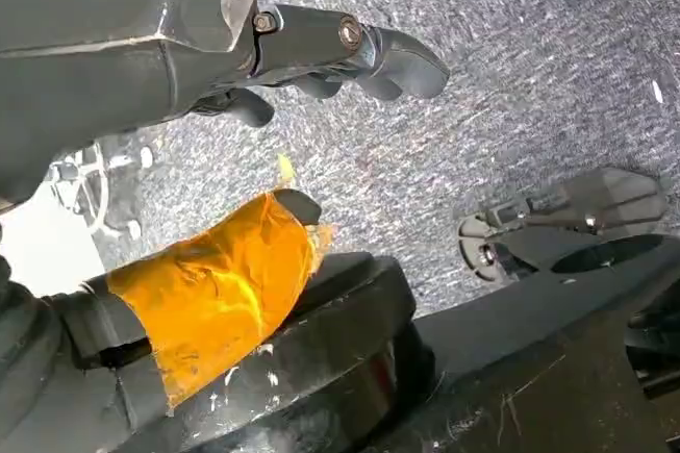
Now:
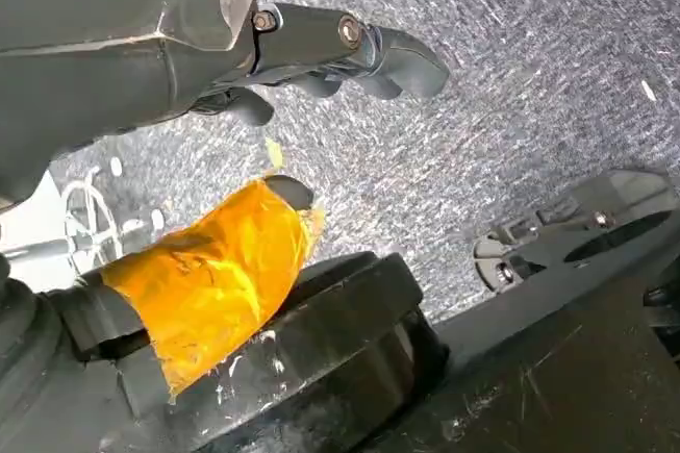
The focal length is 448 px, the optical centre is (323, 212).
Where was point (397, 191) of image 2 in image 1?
[391, 159]
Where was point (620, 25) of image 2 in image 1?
[642, 19]
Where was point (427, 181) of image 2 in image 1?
[423, 154]
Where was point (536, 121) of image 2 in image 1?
[541, 107]
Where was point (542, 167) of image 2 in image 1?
[539, 154]
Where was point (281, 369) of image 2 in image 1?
[275, 382]
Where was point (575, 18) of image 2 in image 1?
[598, 5]
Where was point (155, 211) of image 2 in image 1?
[144, 149]
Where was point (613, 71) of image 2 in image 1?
[626, 67]
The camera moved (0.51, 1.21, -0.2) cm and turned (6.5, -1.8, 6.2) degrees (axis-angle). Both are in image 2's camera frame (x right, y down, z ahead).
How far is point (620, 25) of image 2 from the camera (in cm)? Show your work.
In image 1: (642, 19)
Lens distortion: small
Corrected for the turn = (642, 19) rotated by (-6.5, 1.8, -6.2) degrees = (629, 40)
Disparity in y = 40 − 25 = 15 px
Pixels from centre = 40 − 212 = -172 px
Depth = (focal length × move down − pixels from centre × move ahead) / disparity = (448 × 1.21 − (-172) × (-0.2)) / 15 = (542.08 − 34.4) / 15 = 507.68 / 15 = 33.8 cm
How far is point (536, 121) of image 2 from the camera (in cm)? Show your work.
In image 1: (541, 107)
Lens distortion: small
Corrected for the turn = (541, 107) rotated by (-6.5, 1.8, -6.2) degrees = (544, 135)
Disparity in y = 135 − 121 = 14 px
Pixels from centre = 135 − 212 = -77 px
Depth = (focal length × move down − pixels from centre × move ahead) / disparity = (448 × 1.21 − (-77) × (-0.2)) / 14 = (542.08 − 15.4) / 14 = 526.68 / 14 = 37.6 cm
